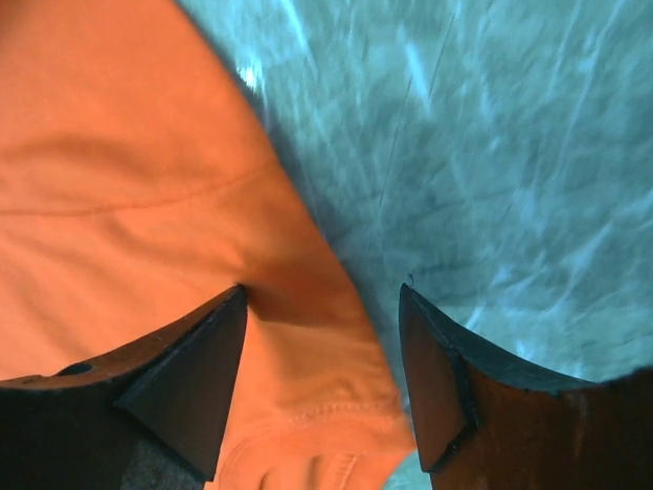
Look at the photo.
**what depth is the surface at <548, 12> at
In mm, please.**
The surface at <548, 12> sits about 107 mm away.

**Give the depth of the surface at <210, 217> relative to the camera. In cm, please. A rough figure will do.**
Roughly 15 cm.

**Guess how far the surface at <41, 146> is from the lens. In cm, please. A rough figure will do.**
15 cm from the camera.

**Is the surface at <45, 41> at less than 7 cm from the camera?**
Nope.

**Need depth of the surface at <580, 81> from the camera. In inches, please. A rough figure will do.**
Maybe 4 in.

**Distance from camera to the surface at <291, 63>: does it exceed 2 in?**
Yep.

